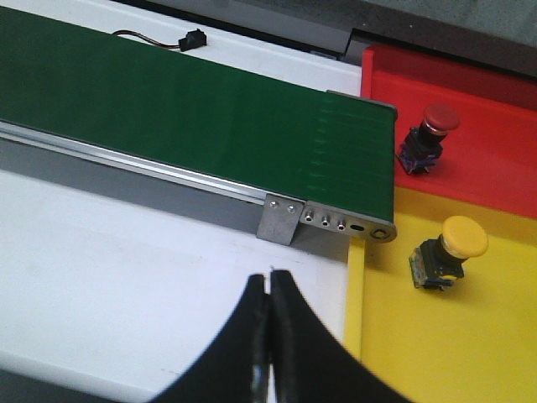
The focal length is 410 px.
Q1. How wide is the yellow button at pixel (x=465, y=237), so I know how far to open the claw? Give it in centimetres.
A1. Close to 3.5 centimetres.

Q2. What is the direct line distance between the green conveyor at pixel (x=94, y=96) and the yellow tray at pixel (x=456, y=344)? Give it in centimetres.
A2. 39.0 centimetres

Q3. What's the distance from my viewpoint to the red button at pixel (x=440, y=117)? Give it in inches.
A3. It's roughly 16.6 inches from the lens.

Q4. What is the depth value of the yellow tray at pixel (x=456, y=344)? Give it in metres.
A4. It's about 0.357 metres away.

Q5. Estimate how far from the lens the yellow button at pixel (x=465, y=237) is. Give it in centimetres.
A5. It's about 33.7 centimetres away.

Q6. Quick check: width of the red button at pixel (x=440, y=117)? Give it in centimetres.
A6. Probably around 3.4 centimetres.

